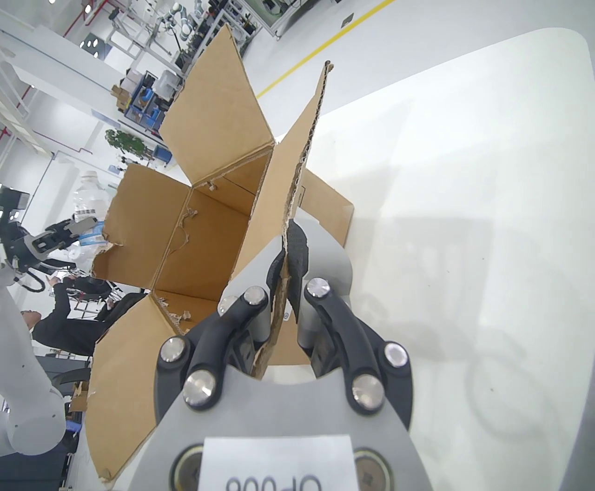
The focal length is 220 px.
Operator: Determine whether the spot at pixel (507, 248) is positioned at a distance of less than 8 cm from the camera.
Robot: Nope
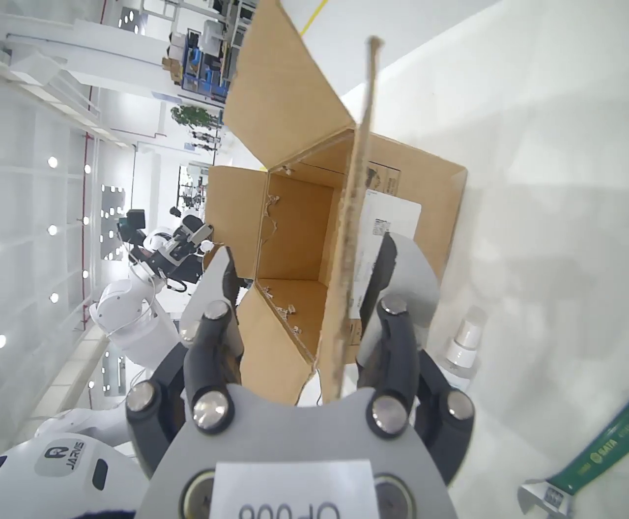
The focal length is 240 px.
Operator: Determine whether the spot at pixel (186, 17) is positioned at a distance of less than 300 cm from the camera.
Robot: Nope
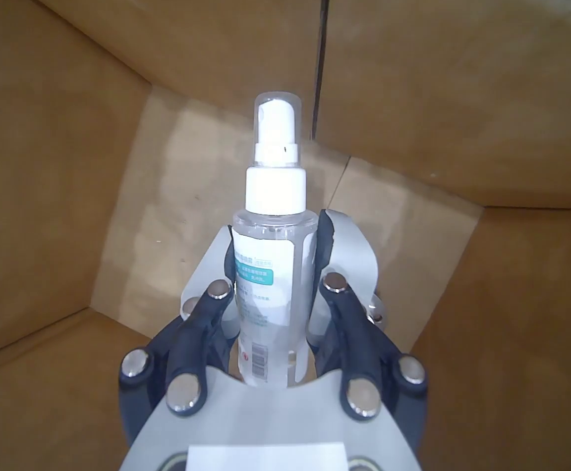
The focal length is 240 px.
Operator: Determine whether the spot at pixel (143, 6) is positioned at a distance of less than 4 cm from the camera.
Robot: Nope
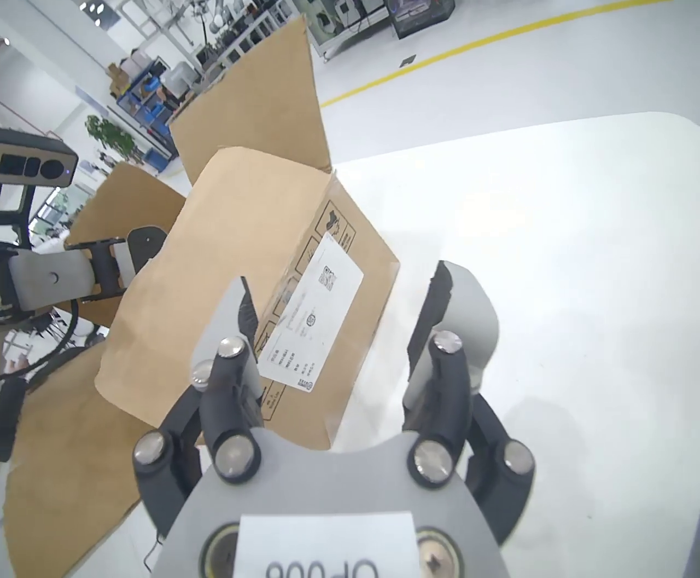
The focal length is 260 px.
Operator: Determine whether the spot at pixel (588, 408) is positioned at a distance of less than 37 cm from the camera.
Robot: Yep
